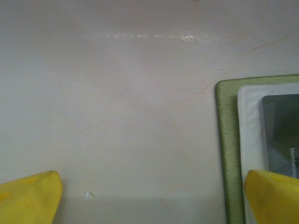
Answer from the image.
Prompt: How far away from the fingertips is the black vip card at (280, 126)?
Response: 76 mm.

